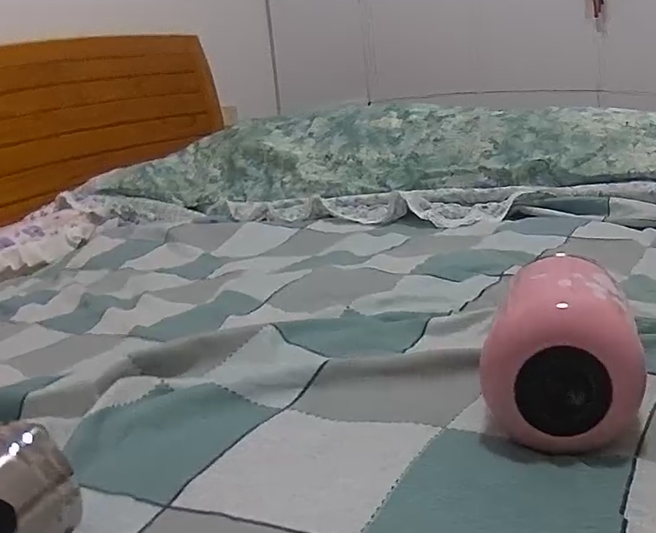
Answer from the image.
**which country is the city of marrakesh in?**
morocco

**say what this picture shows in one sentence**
a pink rounded container with a dark round end lies on a bed covered with a green, grey and white checked sheet.

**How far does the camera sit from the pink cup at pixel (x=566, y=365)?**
10.7 in

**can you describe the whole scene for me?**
it's a view across a bed with a checked sheet in green, grey and white, with a pink cylindrical container lying on the right and part of a shiny silver object at the lower left. a green patterned cover with a frilly edge lies further back. behind that there's an orange-brown headboard on the left and a pale wall.

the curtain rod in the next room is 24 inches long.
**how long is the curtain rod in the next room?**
24 inches

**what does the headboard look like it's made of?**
wood

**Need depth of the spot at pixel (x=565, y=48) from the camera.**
78.0 in

